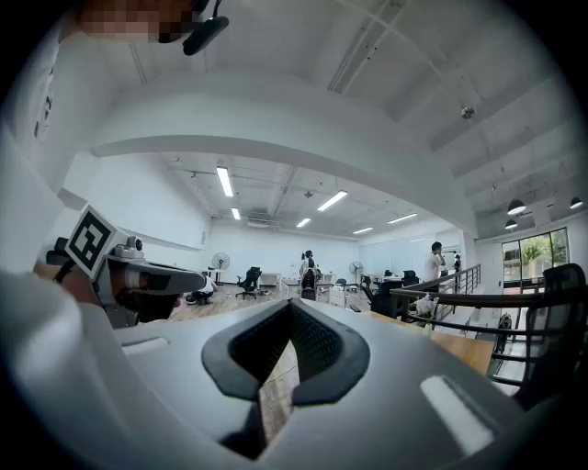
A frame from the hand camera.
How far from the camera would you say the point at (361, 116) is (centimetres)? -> 143.2 cm
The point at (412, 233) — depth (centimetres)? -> 474.8 cm
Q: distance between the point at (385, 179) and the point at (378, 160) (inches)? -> 9.5 in
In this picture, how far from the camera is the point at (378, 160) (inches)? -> 51.8 in
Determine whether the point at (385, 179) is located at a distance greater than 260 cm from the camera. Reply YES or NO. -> NO
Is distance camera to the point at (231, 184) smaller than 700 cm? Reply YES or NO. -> YES
